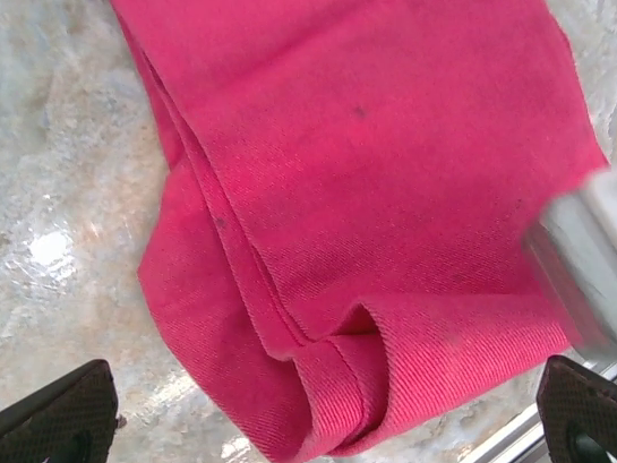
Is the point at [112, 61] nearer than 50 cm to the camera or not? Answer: Yes
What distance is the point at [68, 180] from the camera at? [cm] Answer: Roughly 22.9 cm from the viewpoint.
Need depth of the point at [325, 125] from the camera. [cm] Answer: 22.5 cm, roughly.
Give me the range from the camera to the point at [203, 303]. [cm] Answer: About 21.8 cm from the camera.
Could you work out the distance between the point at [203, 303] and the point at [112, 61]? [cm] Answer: About 13.4 cm, straight-line.
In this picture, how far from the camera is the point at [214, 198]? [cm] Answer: Approximately 22.2 cm.
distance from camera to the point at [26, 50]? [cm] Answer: Close to 22.3 cm.
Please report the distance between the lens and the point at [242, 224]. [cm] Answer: The point at [242, 224] sits about 21.7 cm away.
